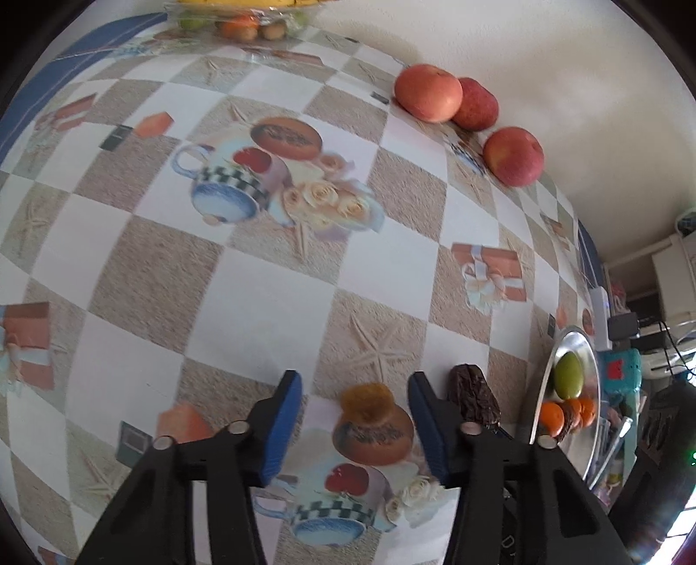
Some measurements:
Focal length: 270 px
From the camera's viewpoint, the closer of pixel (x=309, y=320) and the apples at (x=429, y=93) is pixel (x=309, y=320).
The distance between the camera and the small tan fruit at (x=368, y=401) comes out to 125 mm.
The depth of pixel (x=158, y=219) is 116 mm.
